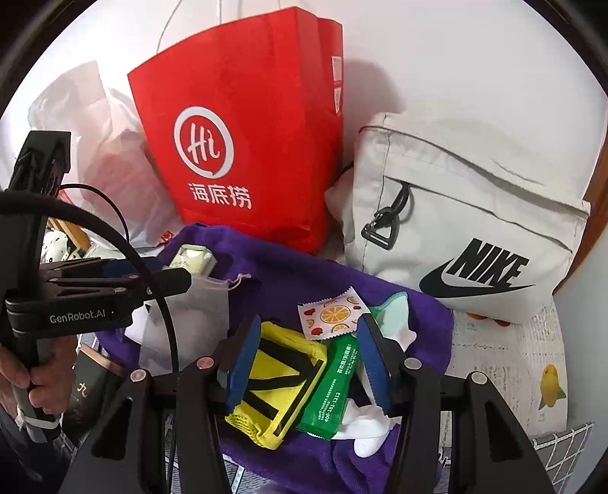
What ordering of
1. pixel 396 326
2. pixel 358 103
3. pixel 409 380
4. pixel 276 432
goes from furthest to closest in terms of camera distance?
pixel 358 103 → pixel 396 326 → pixel 276 432 → pixel 409 380

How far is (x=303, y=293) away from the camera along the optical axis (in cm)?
26.0

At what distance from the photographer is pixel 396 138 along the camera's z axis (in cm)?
18.1

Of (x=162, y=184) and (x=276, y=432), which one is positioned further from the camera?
(x=162, y=184)

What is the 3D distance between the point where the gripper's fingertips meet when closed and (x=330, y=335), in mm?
74

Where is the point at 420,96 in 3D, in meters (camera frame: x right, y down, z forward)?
(0.139, -0.202, 0.216)

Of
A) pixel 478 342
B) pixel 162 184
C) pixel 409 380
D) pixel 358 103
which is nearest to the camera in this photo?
pixel 409 380

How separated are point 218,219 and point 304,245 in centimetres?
12.1

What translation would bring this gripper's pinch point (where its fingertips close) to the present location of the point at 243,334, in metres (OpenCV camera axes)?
(-0.030, -0.003, -0.032)

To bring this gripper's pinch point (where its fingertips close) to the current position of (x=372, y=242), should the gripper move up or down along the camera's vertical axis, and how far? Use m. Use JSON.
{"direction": "up", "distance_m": 0.052}

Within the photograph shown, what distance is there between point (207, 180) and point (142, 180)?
0.145 metres

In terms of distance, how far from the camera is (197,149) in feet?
0.693

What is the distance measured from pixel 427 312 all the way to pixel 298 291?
0.141 metres

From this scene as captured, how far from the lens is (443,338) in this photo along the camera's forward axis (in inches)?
7.31

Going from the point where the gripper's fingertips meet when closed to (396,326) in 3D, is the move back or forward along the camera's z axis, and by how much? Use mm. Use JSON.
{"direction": "forward", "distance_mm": 55}

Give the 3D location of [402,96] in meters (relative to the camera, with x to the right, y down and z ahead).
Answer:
(0.117, -0.202, 0.224)

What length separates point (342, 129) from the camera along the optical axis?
249mm

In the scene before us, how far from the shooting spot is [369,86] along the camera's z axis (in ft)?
0.741

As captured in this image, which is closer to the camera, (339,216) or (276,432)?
(276,432)

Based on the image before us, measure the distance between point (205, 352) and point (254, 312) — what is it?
0.073 metres

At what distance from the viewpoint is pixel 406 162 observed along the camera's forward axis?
18.4 centimetres

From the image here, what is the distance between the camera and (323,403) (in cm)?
16.1

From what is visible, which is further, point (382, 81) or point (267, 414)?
point (382, 81)

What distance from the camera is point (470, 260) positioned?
0.184 m

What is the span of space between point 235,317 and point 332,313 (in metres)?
0.105

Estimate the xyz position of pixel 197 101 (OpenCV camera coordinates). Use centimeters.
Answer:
(-10.6, -15.0, 16.7)

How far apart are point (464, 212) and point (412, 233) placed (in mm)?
55
